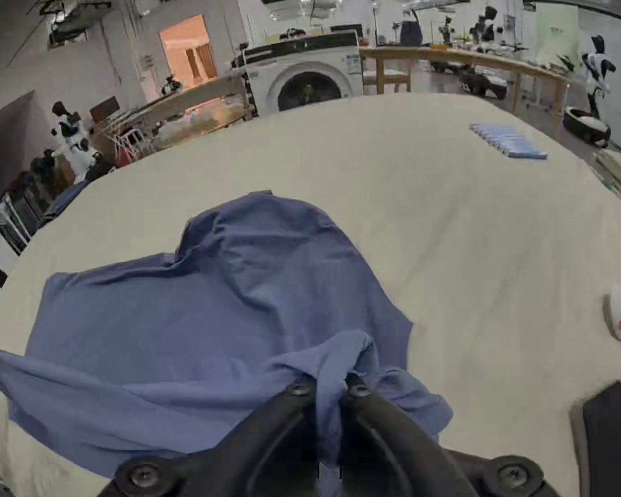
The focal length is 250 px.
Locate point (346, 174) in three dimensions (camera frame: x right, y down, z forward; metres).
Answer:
(0.053, -0.113, 0.371)

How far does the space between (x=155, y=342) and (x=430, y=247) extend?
32.1 cm

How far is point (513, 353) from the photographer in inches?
6.09

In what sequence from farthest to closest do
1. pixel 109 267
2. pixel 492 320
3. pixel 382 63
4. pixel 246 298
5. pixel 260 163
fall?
pixel 382 63, pixel 260 163, pixel 109 267, pixel 246 298, pixel 492 320

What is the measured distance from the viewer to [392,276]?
0.235m

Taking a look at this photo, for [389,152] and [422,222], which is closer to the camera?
[422,222]

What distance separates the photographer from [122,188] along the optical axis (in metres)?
0.599

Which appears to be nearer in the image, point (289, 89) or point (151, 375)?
point (151, 375)

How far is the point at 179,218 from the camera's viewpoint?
1.279 feet

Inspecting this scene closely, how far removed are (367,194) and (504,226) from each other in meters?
0.183

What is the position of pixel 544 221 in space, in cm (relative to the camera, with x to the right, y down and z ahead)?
(30.9, -4.4, 23.7)

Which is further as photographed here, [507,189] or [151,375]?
[507,189]

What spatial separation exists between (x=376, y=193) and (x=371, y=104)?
1.436 feet

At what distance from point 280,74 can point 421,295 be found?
131.5 cm

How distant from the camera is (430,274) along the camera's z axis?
8.91 inches

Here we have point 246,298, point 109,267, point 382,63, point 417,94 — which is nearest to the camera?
point 246,298

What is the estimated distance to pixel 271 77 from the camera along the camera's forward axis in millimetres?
1106

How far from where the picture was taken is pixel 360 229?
28.5 centimetres

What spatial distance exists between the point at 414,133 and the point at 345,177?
8.32 inches

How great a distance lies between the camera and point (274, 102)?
1213mm

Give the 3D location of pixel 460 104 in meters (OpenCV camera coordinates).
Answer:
(0.414, -0.420, 0.559)

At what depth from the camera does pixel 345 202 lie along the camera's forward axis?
0.324 m
